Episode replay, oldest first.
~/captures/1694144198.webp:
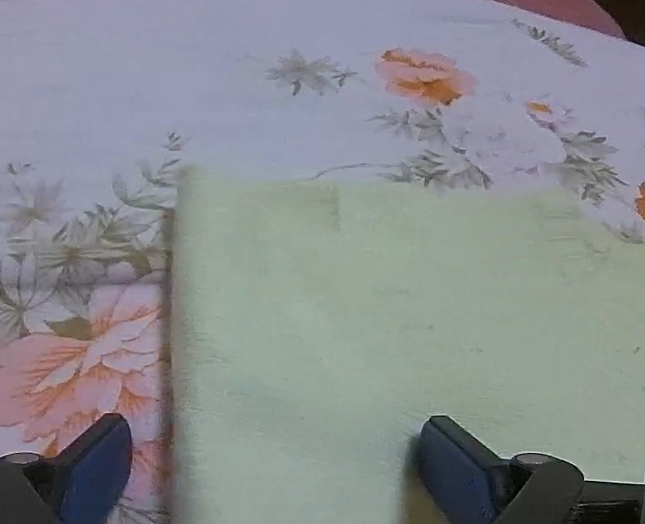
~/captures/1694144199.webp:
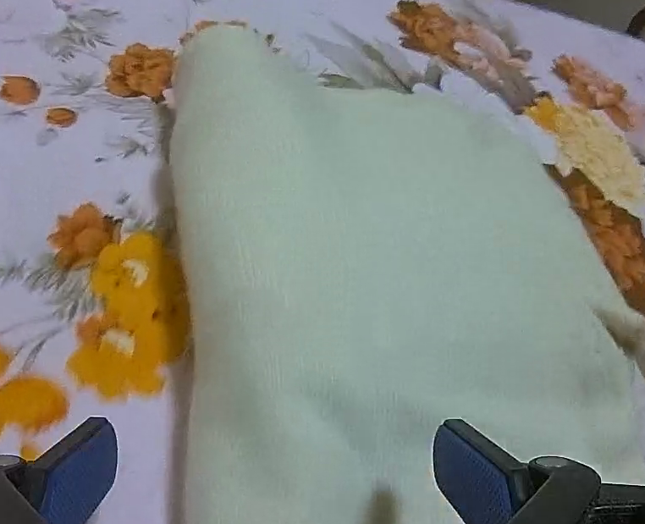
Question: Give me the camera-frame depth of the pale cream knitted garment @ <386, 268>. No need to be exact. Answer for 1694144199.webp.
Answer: 22cm

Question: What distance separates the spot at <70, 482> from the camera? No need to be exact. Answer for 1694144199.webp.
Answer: 11cm

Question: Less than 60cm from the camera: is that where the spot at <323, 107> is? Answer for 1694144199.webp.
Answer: yes

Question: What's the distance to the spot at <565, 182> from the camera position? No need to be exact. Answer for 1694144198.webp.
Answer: 27cm

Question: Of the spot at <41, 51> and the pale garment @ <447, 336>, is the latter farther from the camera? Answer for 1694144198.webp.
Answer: no

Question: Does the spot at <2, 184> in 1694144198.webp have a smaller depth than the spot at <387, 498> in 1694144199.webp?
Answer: no

